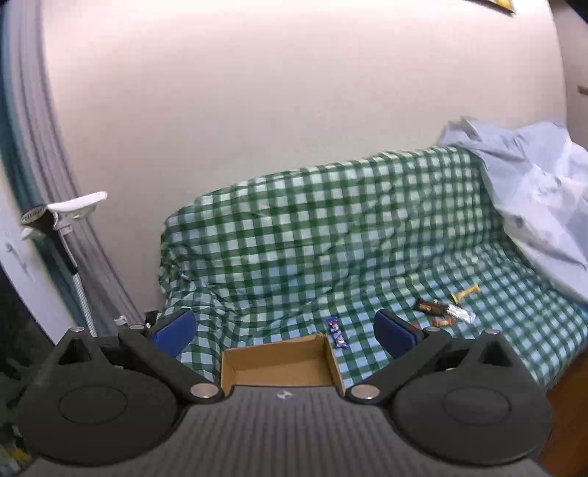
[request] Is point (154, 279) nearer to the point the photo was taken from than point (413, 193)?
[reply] No.
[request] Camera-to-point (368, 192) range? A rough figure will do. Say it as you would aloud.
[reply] Eighty-seven centimetres.
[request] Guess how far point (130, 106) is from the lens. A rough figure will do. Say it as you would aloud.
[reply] Seventy-five centimetres.
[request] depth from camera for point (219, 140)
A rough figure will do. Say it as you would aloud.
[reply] Eighty-seven centimetres.
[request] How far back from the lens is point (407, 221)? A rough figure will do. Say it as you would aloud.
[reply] Ninety centimetres.
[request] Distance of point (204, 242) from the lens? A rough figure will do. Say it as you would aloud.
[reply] Eighty-six centimetres.
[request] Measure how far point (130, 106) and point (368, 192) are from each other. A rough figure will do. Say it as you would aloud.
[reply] Eighty-nine centimetres.
